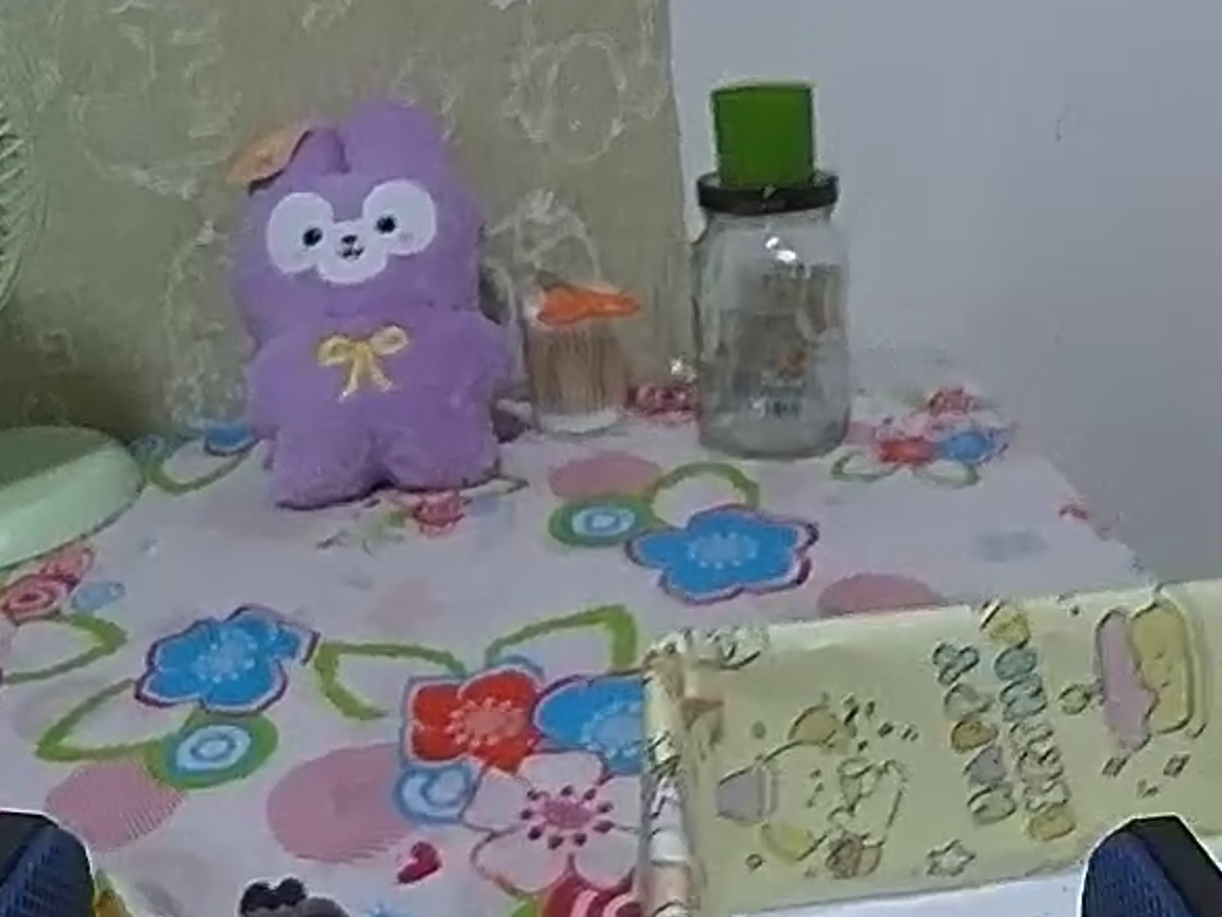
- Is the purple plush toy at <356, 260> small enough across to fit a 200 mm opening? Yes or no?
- yes
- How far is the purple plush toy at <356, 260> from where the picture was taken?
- 65.0 cm
